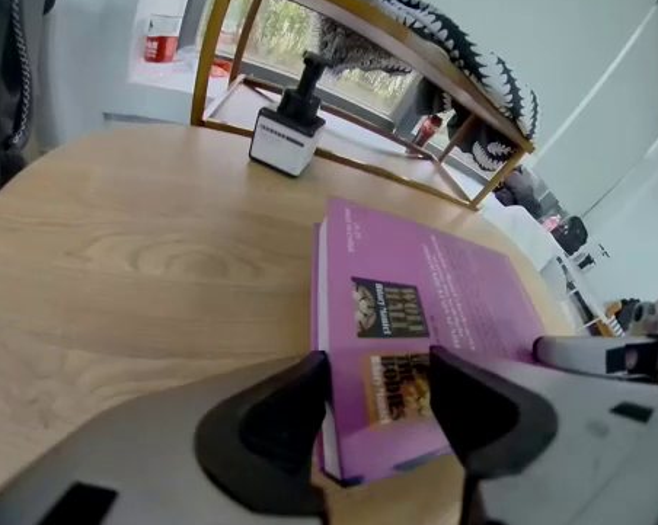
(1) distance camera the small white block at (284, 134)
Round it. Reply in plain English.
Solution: The depth is 9 inches.
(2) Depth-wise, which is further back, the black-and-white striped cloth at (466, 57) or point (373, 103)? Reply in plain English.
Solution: Point (373, 103), I'd say.
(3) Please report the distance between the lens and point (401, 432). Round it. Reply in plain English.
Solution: Roughly 3 inches.
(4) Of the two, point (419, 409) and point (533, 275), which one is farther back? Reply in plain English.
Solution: Point (533, 275), it's more distant.
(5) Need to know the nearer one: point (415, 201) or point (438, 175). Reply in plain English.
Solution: Closer: point (415, 201)
